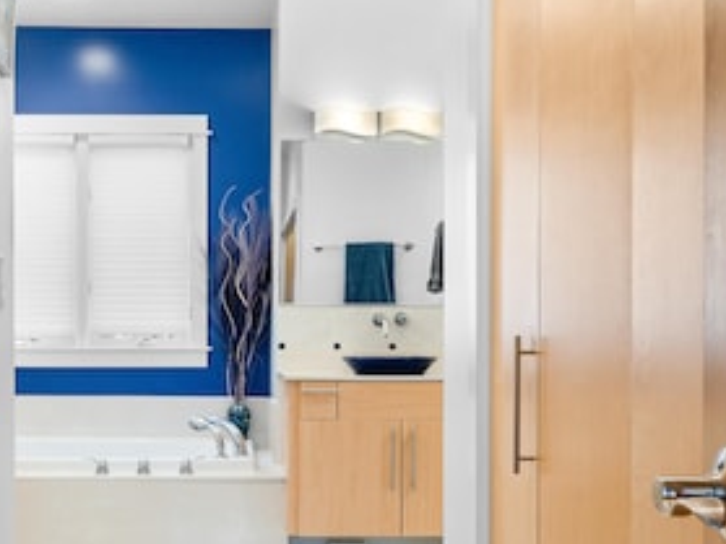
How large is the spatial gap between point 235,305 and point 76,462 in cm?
124

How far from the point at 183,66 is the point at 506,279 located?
377 cm

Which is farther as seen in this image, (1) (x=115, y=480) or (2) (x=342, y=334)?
(2) (x=342, y=334)

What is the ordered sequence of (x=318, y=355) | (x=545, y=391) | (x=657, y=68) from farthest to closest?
1. (x=318, y=355)
2. (x=545, y=391)
3. (x=657, y=68)

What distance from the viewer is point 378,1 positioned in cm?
509

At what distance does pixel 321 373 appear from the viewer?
487 centimetres

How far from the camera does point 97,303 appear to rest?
531 centimetres

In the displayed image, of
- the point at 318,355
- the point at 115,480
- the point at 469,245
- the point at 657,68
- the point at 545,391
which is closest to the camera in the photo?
the point at 657,68

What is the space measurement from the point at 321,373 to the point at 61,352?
150 cm

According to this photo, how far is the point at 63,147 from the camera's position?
535cm

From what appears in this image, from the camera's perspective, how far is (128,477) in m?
4.15

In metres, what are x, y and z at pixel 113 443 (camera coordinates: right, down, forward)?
(-1.35, 0.93, 5.14)

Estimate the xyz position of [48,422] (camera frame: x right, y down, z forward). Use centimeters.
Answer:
(-172, 82, 515)

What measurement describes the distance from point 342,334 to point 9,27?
2.89 meters

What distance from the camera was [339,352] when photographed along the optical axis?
4968mm

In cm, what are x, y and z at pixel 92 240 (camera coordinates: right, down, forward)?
(-151, -18, 535)

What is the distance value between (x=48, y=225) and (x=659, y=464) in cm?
455

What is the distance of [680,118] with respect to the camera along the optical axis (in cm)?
133

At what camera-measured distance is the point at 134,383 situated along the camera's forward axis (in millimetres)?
5294

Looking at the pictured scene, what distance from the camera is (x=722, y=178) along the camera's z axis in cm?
101

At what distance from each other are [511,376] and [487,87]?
655mm

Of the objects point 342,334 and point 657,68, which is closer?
point 657,68

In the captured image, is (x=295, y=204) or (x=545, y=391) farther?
(x=295, y=204)
